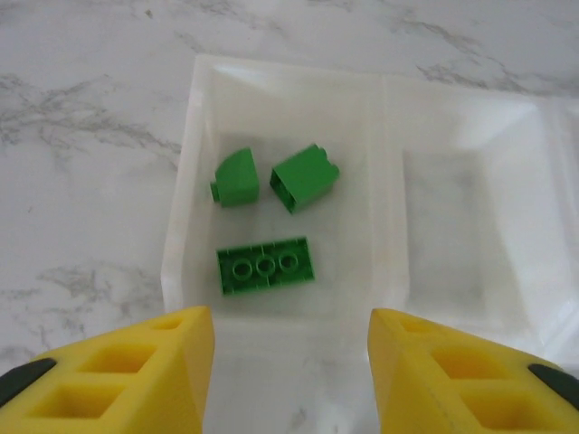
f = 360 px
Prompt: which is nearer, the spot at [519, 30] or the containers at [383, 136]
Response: The nearer one is the containers at [383, 136].

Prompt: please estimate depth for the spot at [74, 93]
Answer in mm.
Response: Roughly 289 millimetres.

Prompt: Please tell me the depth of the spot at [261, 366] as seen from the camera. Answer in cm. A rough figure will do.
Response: The camera is 25 centimetres from the spot at [261, 366].

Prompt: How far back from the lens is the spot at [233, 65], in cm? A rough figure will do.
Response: Around 22 centimetres.

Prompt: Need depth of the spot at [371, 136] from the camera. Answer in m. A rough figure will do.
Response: Roughly 0.22 metres.

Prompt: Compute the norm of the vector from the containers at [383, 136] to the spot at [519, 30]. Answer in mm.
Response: They're about 283 millimetres apart.

